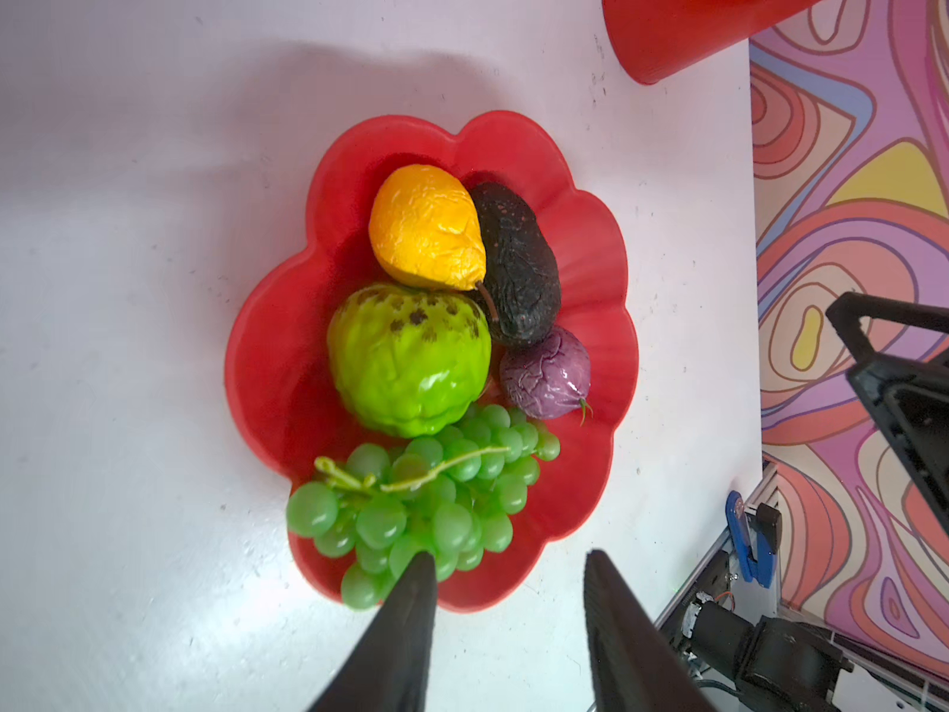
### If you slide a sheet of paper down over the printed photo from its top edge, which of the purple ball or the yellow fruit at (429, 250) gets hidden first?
The yellow fruit

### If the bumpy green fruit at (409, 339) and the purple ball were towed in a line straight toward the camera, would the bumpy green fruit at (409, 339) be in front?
Yes

